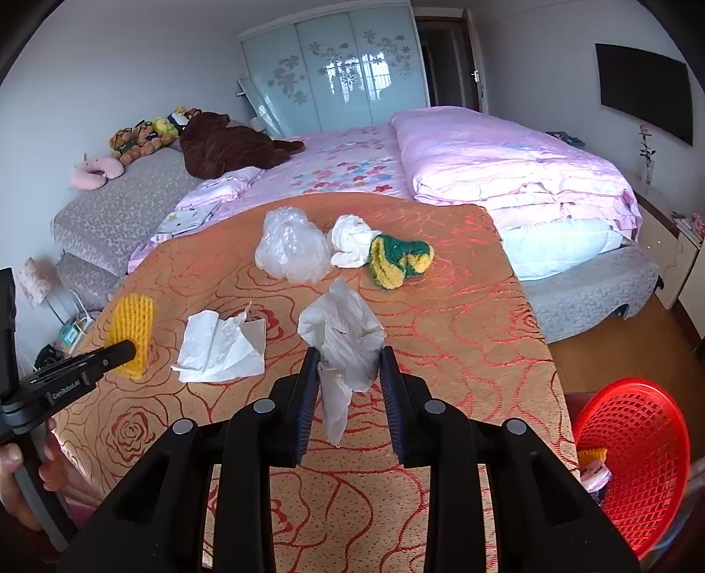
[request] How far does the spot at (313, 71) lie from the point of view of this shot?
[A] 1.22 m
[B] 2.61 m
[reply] [B] 2.61 m
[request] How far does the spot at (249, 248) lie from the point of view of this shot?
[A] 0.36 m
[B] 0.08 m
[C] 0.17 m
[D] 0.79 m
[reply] [A] 0.36 m
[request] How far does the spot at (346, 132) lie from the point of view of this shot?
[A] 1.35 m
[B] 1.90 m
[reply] [B] 1.90 m
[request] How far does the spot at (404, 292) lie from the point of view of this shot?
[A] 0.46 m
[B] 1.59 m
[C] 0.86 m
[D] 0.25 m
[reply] [D] 0.25 m
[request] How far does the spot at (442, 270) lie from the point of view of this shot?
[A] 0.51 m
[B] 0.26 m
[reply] [B] 0.26 m
